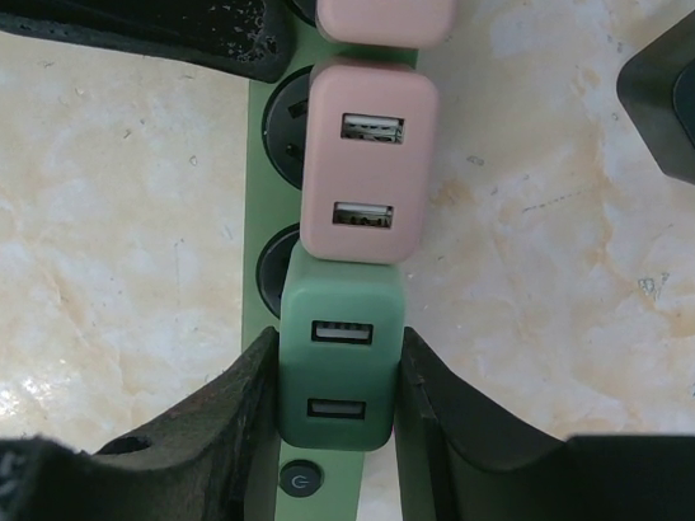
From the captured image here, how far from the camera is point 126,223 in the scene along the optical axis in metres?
0.194

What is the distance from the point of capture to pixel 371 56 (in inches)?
4.66

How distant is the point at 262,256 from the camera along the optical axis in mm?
165

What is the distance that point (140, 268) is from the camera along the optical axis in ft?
0.659

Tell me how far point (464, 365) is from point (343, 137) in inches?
5.42

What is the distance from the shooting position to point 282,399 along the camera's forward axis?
0.303 feet

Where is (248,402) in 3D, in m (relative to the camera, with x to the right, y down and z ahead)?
(-0.016, 0.024, 0.092)

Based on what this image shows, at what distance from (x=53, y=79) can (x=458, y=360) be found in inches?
6.85

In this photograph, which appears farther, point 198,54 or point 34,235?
point 34,235

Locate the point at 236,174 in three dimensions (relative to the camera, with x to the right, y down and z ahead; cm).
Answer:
(-3.8, -2.9, 18.9)

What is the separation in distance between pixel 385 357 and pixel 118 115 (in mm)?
126

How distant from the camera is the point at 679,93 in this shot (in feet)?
0.499

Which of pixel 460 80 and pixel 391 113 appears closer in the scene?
pixel 391 113

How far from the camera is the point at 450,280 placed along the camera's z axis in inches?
8.09

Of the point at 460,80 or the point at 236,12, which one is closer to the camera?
the point at 236,12

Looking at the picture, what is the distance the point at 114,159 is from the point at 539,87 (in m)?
0.144

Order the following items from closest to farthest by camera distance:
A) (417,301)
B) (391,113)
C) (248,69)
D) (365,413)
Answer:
1. (365,413)
2. (391,113)
3. (248,69)
4. (417,301)

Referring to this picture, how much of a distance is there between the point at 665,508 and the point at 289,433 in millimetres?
54

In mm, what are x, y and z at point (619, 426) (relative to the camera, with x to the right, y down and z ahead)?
(117, 72, 234)

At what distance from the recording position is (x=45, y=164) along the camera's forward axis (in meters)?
0.185

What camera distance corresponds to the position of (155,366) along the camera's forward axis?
0.711ft

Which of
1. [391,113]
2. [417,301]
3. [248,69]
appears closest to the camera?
[391,113]
